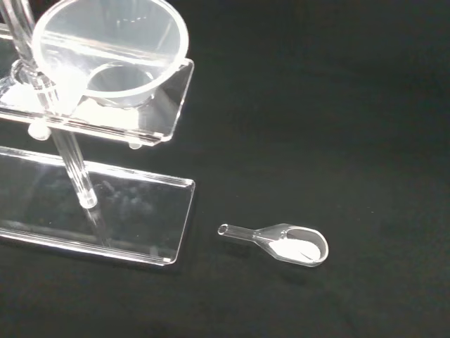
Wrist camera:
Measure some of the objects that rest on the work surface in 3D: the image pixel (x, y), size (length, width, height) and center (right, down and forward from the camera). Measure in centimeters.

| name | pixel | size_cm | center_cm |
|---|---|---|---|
| glass weighing scoop | [305, 246] | [10.5, 3.1, 2.3] | [4.6, 6.9, 41.4] |

